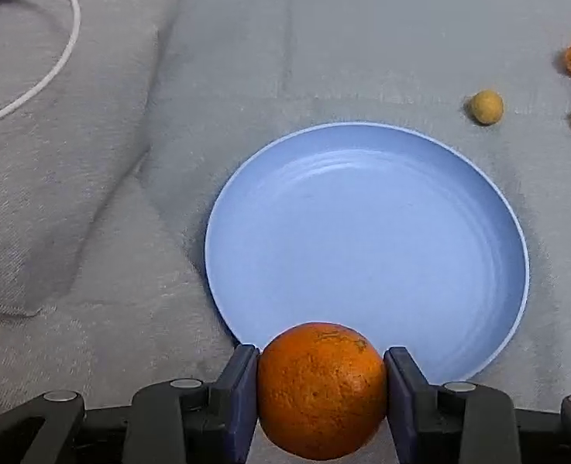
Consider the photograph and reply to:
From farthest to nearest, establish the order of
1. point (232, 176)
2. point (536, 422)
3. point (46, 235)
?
point (232, 176)
point (46, 235)
point (536, 422)

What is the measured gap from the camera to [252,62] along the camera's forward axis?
46.7 centimetres

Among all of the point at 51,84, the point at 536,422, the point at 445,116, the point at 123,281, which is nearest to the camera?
the point at 536,422

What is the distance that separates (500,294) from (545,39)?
0.299 m

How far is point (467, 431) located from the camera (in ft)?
0.278

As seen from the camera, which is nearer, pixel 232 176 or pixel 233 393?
pixel 233 393

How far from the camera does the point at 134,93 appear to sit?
333 mm

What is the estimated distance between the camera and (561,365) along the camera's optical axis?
1.052 ft

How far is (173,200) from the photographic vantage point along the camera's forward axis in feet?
1.269

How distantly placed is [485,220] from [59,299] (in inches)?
10.48

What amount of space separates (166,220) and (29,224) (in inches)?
5.33

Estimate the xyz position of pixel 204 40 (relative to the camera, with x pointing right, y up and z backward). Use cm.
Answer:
(-7.2, 16.6, -48.0)

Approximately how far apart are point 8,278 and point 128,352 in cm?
7.0

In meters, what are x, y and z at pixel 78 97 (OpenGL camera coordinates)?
(-0.112, 0.071, -0.290)

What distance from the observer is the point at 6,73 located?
264 mm

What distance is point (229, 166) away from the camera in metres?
0.404

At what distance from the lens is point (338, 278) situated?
35.3cm

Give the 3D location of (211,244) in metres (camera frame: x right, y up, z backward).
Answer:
(-0.044, -0.007, -0.342)

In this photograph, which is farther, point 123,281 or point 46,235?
point 123,281

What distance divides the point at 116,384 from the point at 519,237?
254 mm

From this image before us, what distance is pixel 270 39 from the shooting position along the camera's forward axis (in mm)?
484

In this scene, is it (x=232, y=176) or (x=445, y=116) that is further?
(x=445, y=116)

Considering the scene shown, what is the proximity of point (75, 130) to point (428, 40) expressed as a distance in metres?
0.335
